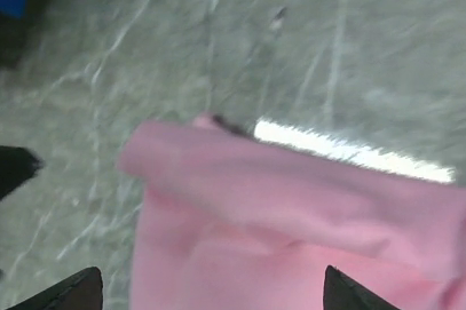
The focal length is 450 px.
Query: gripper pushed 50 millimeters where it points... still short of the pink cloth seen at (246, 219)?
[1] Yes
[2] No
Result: [1]
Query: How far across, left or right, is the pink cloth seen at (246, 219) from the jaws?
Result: Right: 1.5 centimeters.
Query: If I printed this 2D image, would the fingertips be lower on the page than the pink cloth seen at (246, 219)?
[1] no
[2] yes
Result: [2]
